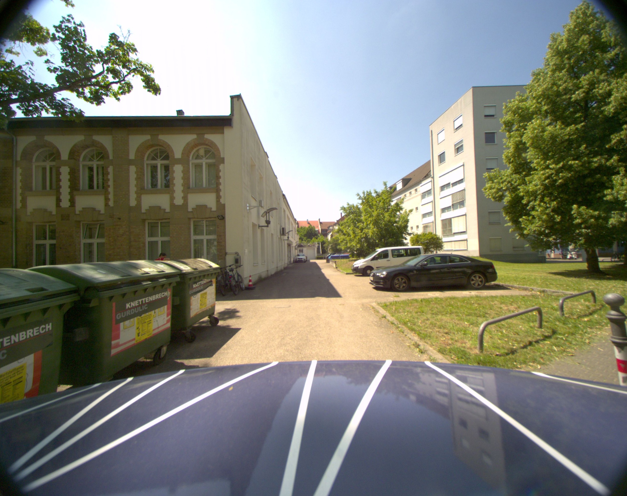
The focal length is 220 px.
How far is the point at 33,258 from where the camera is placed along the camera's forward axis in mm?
10048

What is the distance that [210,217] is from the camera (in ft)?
32.7

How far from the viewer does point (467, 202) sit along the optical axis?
26.4 m

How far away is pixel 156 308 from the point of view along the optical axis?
3007 mm

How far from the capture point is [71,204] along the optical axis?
389 inches

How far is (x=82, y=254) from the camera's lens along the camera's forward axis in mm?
10102

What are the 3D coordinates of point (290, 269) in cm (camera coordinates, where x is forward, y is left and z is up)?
(2510, 276, -217)

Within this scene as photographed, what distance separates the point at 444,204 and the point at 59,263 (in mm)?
36379

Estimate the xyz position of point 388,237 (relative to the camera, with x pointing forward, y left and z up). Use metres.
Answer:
(22.61, -7.55, 1.32)

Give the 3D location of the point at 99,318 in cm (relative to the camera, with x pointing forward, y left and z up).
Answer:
(220, 215, -68)

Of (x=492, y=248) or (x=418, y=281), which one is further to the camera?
(x=492, y=248)

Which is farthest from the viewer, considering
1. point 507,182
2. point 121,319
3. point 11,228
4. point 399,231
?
point 399,231

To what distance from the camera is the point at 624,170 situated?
9564 mm

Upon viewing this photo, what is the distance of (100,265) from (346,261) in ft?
65.4

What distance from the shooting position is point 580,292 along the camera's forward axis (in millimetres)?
7437

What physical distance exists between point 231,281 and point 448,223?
3062cm

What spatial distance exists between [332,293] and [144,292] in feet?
22.6

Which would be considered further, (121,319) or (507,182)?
(507,182)

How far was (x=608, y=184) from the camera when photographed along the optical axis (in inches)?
374

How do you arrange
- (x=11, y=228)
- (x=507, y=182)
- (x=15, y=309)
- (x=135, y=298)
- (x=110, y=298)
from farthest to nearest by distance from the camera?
1. (x=507, y=182)
2. (x=11, y=228)
3. (x=135, y=298)
4. (x=110, y=298)
5. (x=15, y=309)

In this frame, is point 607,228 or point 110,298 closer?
point 110,298

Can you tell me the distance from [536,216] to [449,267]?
6577mm

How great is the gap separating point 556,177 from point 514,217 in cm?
315
